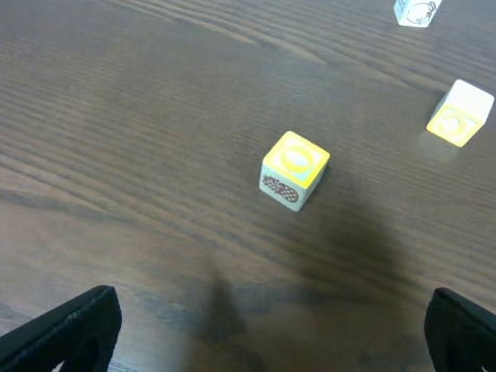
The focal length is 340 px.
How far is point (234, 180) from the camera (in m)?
0.22
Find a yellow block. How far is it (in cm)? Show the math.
Location: (296, 158)
Edges: (275, 145), (318, 172)
Size in the image = √((318 - 275)² + (172 - 145)²) = 51 px
Actual size ≈ 3.0 cm
Depth = focal length · actual size / size in the image = 340 · 3.0 / 51 = 20.0 cm
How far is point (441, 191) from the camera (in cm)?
22.9
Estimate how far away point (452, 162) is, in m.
0.24
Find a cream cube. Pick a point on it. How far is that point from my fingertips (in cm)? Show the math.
Where the fingertips would meet: pixel (267, 305), depth ≈ 9.5 cm
Cream cube: pixel (420, 19), depth ≈ 31.7 cm
Forward = object depth - fingertip depth = 31.7 - 9.5 = 22.2 cm
Right of the fingertips ≈ 14.3 cm
Down from the fingertips ≈ -19.3 cm
Straight-line distance = √(forward² + right² + down²) = √(22.2² + 14.3² + (-19.3)²) = 32.7 cm
